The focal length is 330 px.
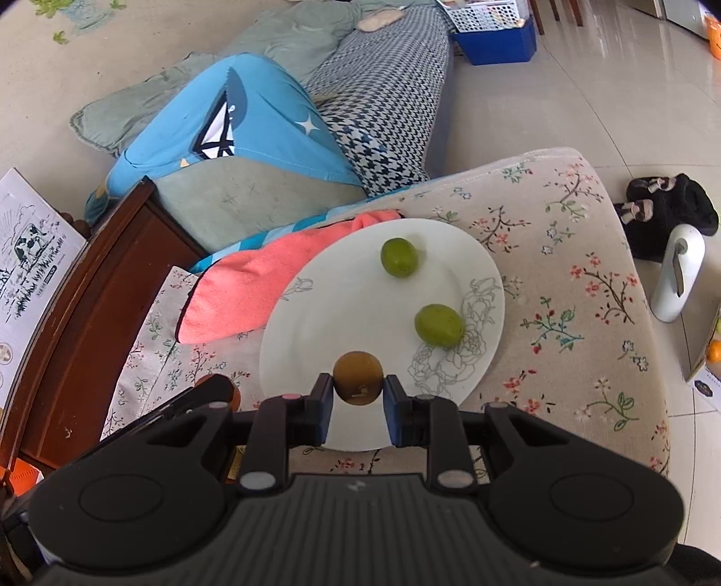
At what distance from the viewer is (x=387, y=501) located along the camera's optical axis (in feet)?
0.170

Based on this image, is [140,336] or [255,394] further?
[140,336]

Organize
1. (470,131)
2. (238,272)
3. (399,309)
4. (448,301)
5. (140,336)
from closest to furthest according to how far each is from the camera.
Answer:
(448,301) → (399,309) → (238,272) → (140,336) → (470,131)

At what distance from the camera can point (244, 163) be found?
389 millimetres

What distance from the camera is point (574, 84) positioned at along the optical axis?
0.865m

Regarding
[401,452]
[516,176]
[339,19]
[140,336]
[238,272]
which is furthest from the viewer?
[339,19]

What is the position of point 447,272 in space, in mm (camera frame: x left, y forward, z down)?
(-71, 255, -25)

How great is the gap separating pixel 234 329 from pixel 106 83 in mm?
956

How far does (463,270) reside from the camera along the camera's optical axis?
9.61 inches

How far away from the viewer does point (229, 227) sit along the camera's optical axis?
0.509 metres

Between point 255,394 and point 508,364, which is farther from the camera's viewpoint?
point 255,394

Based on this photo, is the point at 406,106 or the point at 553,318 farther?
the point at 406,106

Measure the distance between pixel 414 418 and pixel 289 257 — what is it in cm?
28.3

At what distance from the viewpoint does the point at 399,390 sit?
116 mm

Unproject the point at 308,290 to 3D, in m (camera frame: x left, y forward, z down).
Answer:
(0.045, 0.317, -0.013)

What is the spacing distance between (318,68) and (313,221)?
0.889 m

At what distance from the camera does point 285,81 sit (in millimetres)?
314

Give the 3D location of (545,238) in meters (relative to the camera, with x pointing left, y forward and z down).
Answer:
(-0.152, 0.235, -0.052)

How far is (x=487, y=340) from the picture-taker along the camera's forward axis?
199 mm

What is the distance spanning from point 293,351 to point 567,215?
0.261m

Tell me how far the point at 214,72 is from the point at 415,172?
0.356m

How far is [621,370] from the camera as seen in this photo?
15.4 cm

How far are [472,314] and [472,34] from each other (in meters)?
1.623
